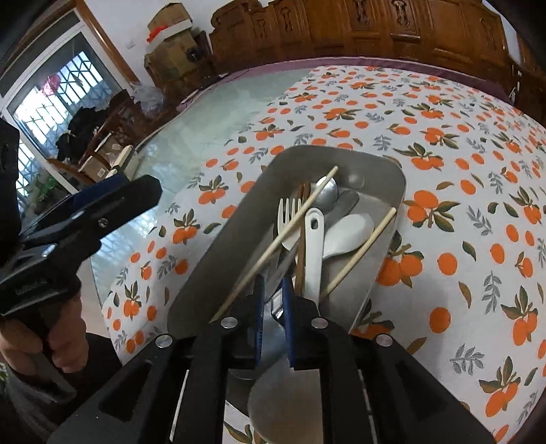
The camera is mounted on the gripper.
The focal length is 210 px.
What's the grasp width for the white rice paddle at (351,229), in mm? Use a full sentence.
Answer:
The real-world width of the white rice paddle at (351,229) is close to 27 mm.
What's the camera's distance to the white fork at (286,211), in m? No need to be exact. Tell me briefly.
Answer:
The white fork at (286,211) sits 0.19 m from the camera.
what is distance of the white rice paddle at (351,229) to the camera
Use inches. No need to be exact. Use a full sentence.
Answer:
The white rice paddle at (351,229) has a depth from the camera of 6 in.
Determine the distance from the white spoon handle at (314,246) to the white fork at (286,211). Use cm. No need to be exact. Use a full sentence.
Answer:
Measured in 3D, the distance from the white spoon handle at (314,246) to the white fork at (286,211) is 4 cm.
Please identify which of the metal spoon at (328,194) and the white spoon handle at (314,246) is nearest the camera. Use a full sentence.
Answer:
Looking at the metal spoon at (328,194) and the white spoon handle at (314,246), the camera sits closer to the white spoon handle.
